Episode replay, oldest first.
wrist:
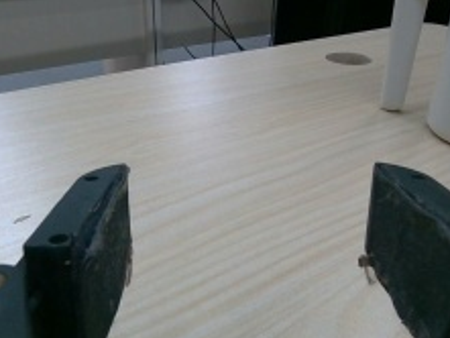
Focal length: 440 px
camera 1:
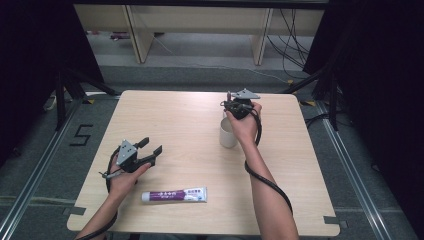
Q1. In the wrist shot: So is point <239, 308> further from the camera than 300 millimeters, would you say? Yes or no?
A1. no

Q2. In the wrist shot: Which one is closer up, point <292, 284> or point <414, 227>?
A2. point <414, 227>

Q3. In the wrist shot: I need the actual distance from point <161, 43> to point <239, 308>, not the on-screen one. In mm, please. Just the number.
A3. 1539

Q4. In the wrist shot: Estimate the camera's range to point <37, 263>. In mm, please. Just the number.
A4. 68

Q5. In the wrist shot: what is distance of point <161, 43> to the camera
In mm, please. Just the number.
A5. 1605

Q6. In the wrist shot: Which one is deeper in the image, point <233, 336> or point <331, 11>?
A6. point <331, 11>

